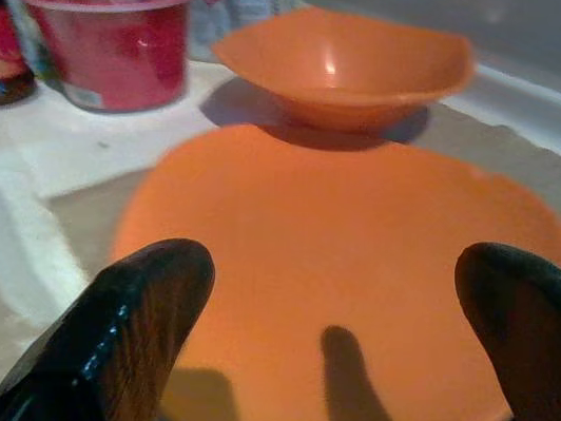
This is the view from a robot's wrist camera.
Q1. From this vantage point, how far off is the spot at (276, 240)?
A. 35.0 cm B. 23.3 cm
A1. B. 23.3 cm

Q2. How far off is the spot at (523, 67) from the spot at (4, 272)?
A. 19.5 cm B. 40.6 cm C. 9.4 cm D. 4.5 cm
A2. B. 40.6 cm

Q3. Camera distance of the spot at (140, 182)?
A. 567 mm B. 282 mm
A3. B. 282 mm

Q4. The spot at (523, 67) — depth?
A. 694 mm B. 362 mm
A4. B. 362 mm

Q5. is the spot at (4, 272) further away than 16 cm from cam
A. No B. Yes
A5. B. Yes

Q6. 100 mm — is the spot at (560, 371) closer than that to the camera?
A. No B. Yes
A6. B. Yes

